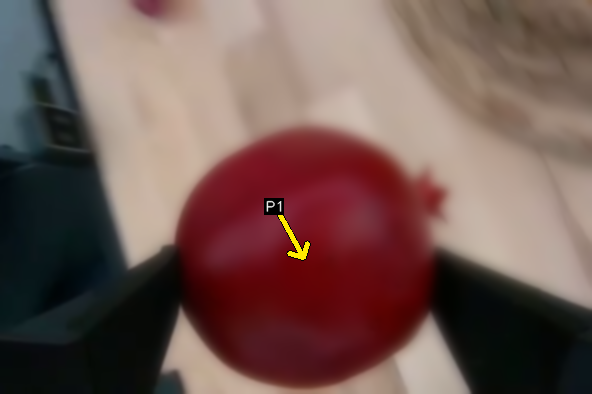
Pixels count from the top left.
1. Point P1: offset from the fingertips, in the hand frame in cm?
0.4 cm to the left, 1.5 cm up and 2.4 cm back
